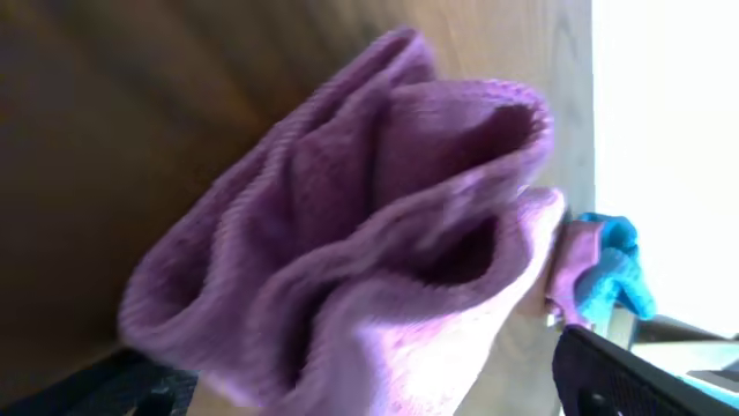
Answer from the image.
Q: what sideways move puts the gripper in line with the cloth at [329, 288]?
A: Left by 0.8 cm
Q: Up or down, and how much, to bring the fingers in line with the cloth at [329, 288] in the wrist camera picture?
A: Up by 2.4 cm
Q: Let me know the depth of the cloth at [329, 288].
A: About 7.6 cm
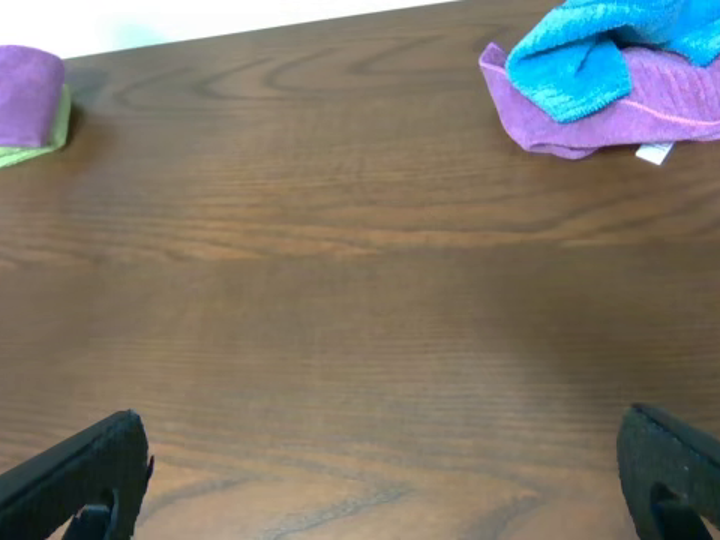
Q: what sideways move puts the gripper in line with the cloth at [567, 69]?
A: Right by 14.9 cm
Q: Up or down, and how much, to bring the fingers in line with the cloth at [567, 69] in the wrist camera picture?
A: Up by 5.5 cm
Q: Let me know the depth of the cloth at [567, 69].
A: About 37.5 cm
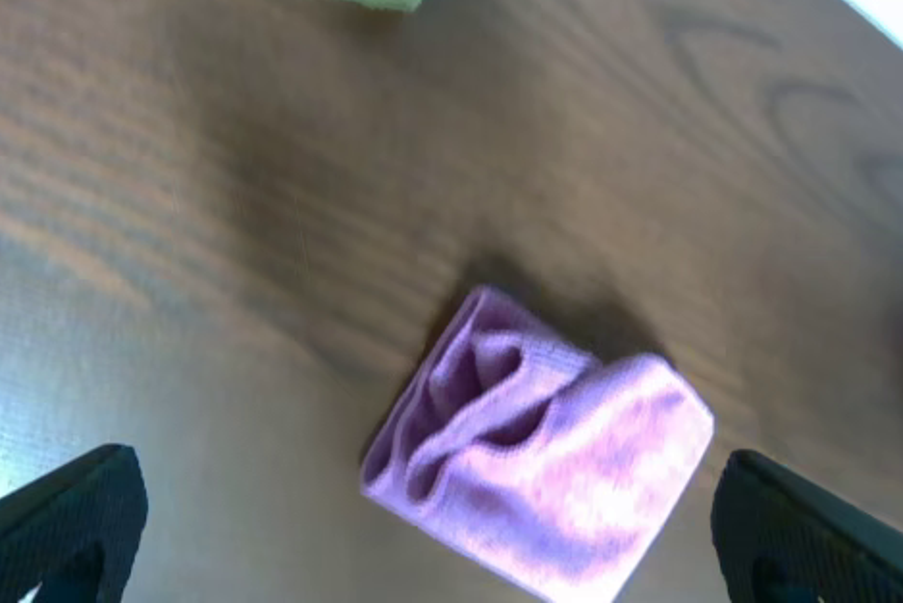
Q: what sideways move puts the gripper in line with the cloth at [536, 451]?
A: Right by 4.6 cm
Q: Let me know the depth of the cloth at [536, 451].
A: About 25.3 cm
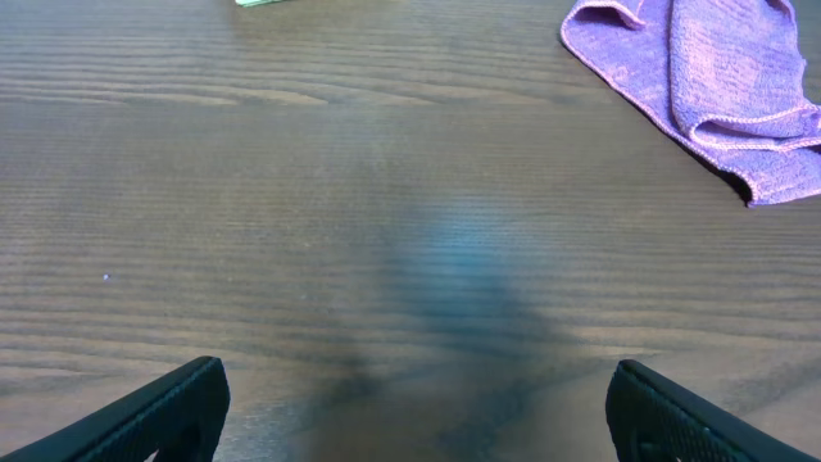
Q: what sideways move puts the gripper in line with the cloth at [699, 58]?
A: Right by 20.8 cm
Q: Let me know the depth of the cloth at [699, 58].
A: About 29.9 cm
